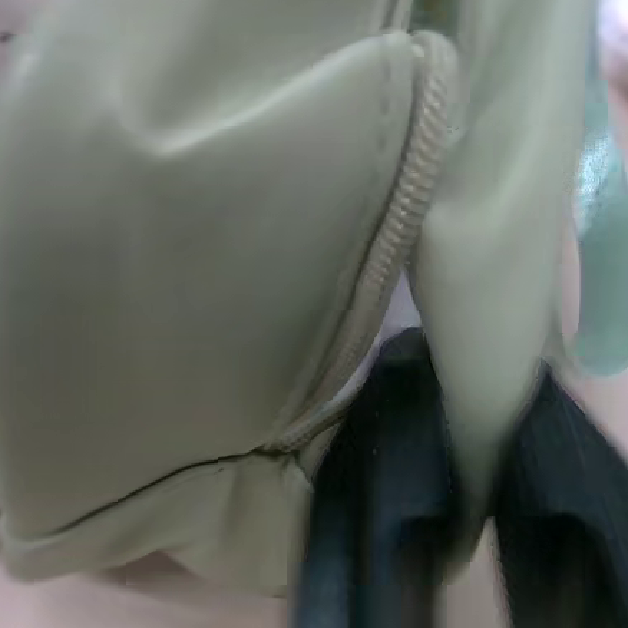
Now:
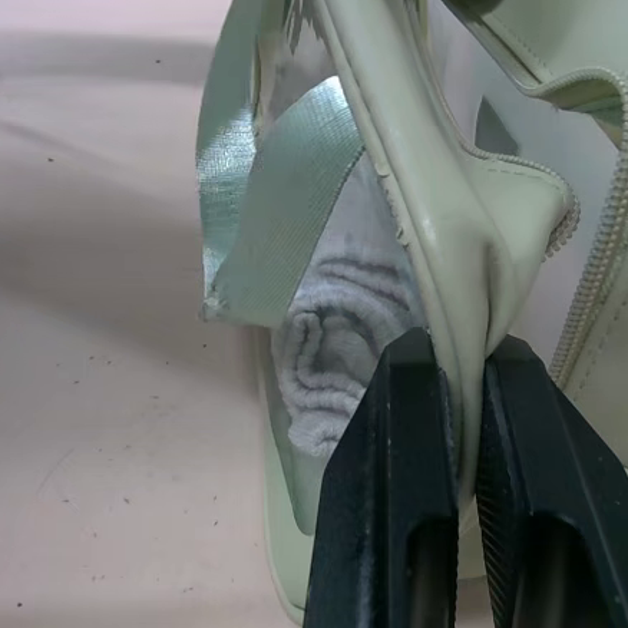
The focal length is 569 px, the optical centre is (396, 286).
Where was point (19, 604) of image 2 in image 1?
out of view
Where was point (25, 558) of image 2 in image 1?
out of view
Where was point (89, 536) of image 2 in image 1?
out of view
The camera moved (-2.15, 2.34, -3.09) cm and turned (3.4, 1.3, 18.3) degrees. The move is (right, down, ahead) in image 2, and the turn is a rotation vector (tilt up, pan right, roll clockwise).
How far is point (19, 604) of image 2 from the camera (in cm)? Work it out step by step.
In image 1: out of view, so can't triangulate
Depth: about 15.0 cm
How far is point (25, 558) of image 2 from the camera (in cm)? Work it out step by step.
In image 1: out of view, so can't triangulate
Depth: about 15.7 cm
